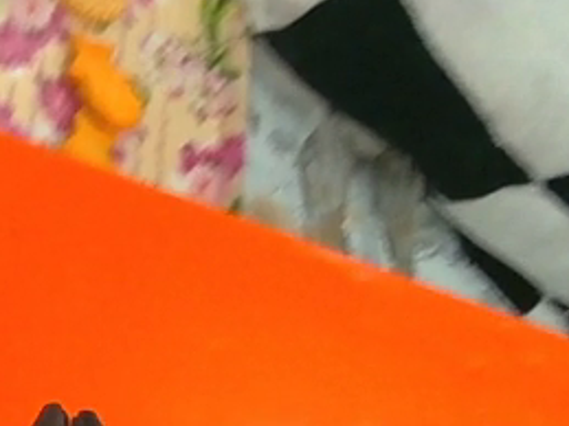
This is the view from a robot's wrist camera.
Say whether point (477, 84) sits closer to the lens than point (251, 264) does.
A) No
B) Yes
A) No
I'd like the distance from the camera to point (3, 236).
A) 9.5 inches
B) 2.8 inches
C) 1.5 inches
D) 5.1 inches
A) 9.5 inches
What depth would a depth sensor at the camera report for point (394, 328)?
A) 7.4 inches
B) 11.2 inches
B) 11.2 inches
